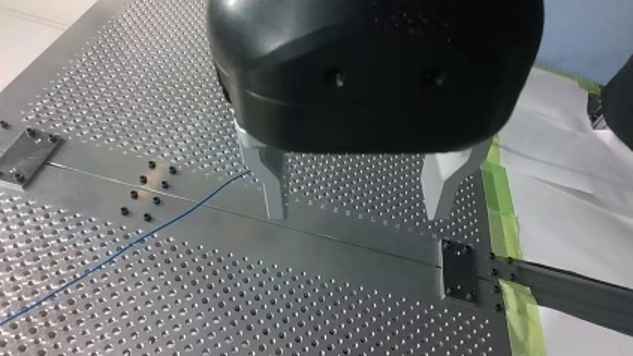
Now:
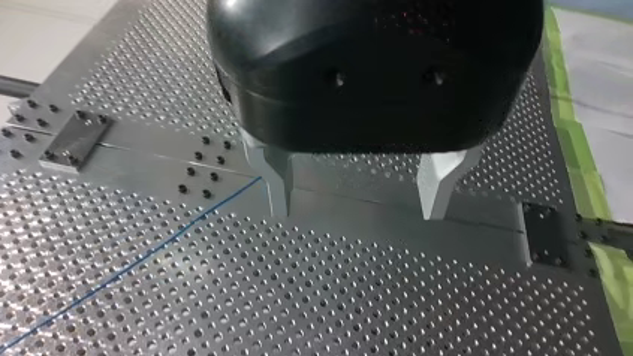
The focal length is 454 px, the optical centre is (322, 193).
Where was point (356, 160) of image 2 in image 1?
[296, 192]
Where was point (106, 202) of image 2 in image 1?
[49, 221]
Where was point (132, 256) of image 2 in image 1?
[70, 275]
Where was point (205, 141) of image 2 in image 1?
[151, 165]
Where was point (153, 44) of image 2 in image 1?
[109, 65]
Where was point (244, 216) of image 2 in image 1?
[182, 240]
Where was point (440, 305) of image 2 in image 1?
[358, 333]
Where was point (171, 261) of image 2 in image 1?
[107, 281]
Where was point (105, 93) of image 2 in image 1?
[58, 112]
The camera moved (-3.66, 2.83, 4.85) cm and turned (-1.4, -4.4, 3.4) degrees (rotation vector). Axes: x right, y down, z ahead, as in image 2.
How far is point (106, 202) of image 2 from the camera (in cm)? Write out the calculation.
Match in image 1: (49, 221)
Lens distortion: small
With the camera's turn undone = (49, 221) rotated by (1.4, 4.4, -3.4) degrees = (97, 223)
Disparity in y = 223 - 202 = 21 px
Pixels from centre = 223 - 193 = 30 px
Depth = (focal length · move down - pixels from centre · move ahead) / disparity = (454 · 2.83 - 30 · 4.85) / 21 = (1284.82 - 145.5) / 21 = 1139.32 / 21 = 54.3 cm
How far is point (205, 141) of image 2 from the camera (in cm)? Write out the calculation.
Match in image 1: (151, 165)
Lens distortion: small
With the camera's turn undone = (151, 165) rotated by (1.4, 4.4, -3.4) degrees = (188, 164)
Disparity in y = 164 - 141 = 23 px
Pixels from centre = 164 - 193 = -29 px
Depth = (focal length · move down - pixels from centre · move ahead) / disparity = (454 · 2.83 - (-29) · 4.85) / 23 = (1284.82 - (-140.65)) / 23 = 1425.47 / 23 = 62.0 cm
